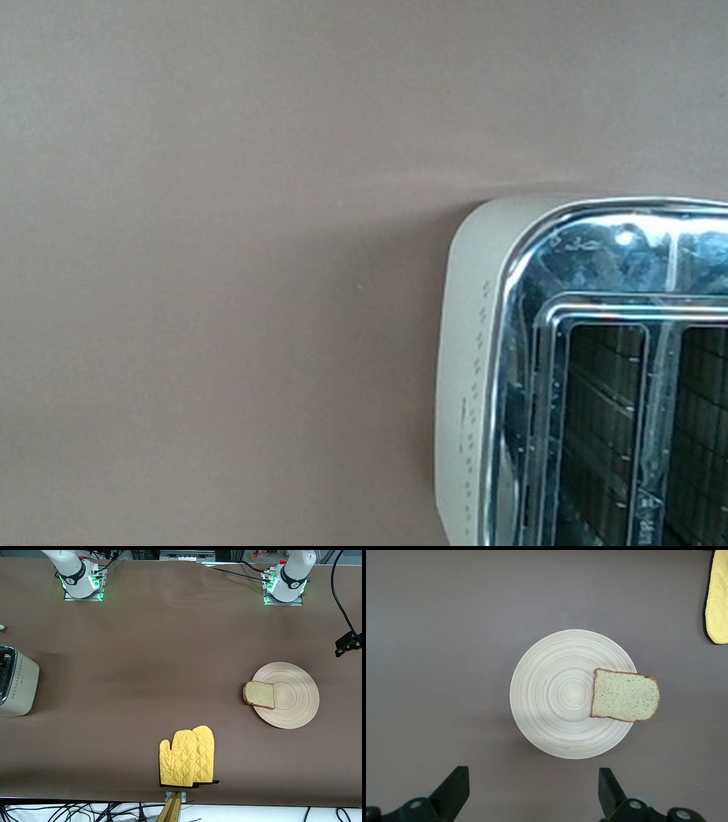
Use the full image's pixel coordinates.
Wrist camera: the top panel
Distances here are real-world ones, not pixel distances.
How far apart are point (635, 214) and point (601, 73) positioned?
8.04 inches

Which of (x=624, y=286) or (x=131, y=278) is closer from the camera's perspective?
(x=624, y=286)

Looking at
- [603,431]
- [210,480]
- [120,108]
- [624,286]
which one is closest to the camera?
[624,286]

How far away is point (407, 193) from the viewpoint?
0.519 metres

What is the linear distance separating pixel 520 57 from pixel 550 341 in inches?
9.43

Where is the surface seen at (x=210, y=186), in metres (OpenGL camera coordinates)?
(-0.105, 0.058, -0.512)

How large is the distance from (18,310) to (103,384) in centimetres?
7.8

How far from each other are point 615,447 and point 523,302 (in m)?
0.094

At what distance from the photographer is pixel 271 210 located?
0.516 meters

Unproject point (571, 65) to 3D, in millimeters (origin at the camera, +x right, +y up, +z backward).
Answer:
(139, 138, -516)

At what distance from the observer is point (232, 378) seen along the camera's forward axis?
52.7 centimetres

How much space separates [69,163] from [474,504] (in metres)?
0.342

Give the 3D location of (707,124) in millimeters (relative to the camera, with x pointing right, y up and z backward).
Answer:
(232, 101, -525)

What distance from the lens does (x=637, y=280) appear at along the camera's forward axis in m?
0.346

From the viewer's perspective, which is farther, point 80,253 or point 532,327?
point 80,253

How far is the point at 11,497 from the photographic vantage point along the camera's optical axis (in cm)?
52.9

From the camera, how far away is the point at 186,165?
0.509 m

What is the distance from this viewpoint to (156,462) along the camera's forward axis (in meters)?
0.531

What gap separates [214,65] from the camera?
1.650 ft

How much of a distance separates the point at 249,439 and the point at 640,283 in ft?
0.986

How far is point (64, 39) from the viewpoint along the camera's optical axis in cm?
49.6

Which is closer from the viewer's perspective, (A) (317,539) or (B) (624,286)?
(B) (624,286)

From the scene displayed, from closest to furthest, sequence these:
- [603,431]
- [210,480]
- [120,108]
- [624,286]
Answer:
[624,286] < [603,431] < [120,108] < [210,480]
